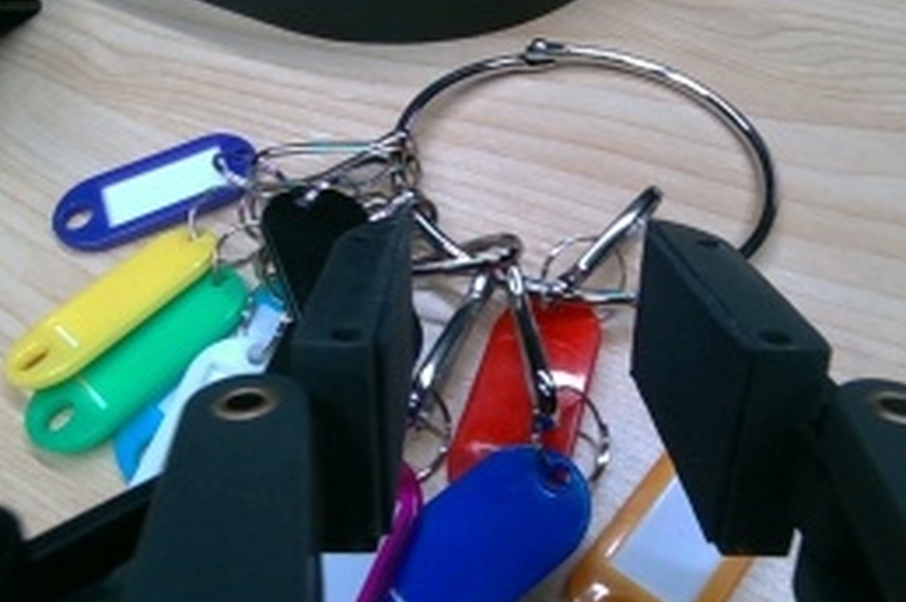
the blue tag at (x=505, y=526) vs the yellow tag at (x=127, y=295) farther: the yellow tag
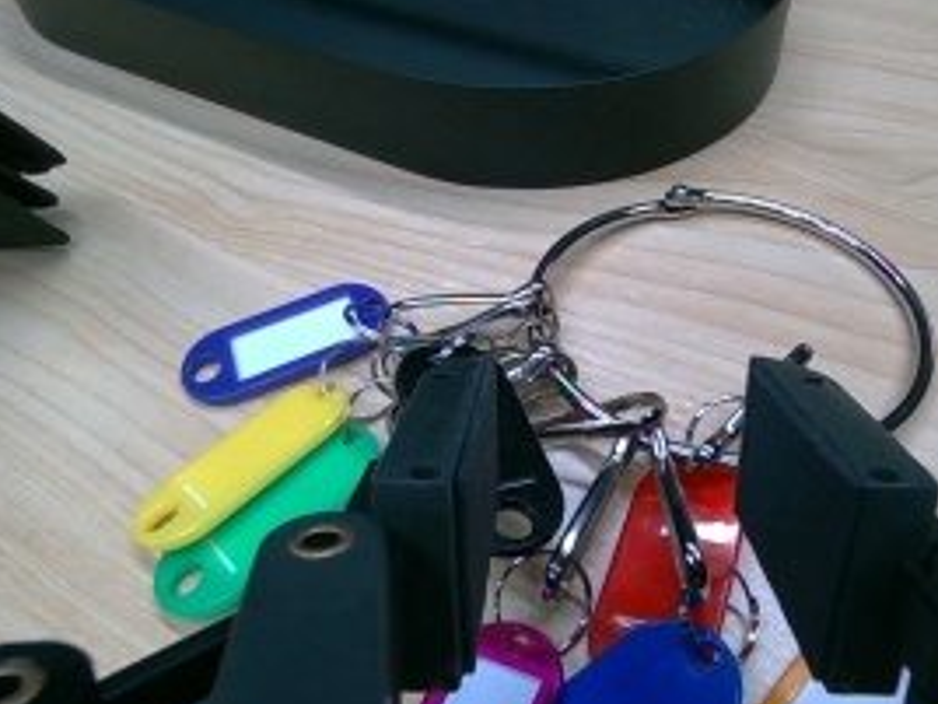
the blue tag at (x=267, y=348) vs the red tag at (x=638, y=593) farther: the blue tag
